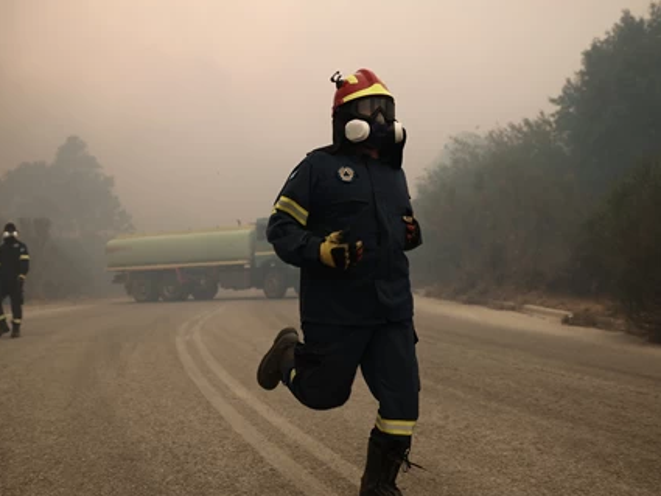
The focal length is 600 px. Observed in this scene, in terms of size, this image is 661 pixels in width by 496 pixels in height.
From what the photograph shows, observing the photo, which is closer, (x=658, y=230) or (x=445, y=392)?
(x=445, y=392)

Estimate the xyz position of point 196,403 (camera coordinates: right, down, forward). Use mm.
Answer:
(-1237, 1442, 5524)

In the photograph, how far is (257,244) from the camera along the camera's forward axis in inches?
985

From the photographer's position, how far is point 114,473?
367cm

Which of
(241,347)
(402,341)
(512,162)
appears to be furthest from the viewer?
(512,162)

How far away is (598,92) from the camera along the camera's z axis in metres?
26.7

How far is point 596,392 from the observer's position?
18.6 ft

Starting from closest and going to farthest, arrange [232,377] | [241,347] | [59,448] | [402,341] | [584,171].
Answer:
[402,341] < [59,448] < [232,377] < [241,347] < [584,171]

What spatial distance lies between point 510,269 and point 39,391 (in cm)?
1633

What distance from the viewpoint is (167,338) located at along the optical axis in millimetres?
10851

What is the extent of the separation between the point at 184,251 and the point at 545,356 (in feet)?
69.2

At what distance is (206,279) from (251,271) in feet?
8.78

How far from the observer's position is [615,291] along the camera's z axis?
10.8 m

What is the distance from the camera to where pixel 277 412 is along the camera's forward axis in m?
5.14

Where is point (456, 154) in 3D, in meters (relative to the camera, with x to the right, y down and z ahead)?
(8.17, -6.02, 38.90)

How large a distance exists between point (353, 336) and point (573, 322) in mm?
10591

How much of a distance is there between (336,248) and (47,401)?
4316mm

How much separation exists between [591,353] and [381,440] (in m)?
6.35

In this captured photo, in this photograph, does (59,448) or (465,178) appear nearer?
(59,448)

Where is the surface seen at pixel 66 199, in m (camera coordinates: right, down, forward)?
(-32.07, -5.81, 73.43)

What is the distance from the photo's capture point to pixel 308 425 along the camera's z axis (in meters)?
4.70

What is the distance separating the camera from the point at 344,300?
296 cm

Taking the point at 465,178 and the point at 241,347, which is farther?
the point at 465,178
